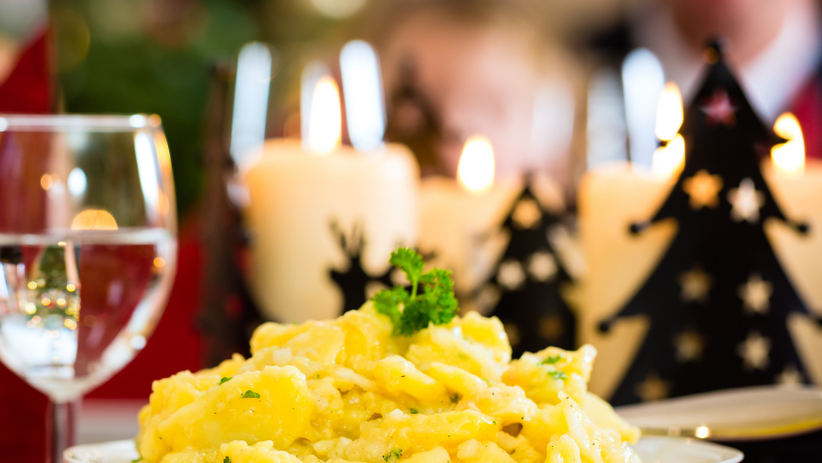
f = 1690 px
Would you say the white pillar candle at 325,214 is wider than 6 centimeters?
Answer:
yep
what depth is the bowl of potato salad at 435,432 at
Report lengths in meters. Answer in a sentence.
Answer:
The camera is separated from the bowl of potato salad at 435,432 by 0.519 meters.
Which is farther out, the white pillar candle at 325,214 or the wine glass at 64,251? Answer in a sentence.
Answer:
Ranking the white pillar candle at 325,214 and the wine glass at 64,251 by depth, the farther comes out as the white pillar candle.
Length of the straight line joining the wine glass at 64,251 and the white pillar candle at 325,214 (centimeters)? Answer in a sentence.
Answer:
distance from the wine glass at 64,251 to the white pillar candle at 325,214 is roughly 15.7 centimeters
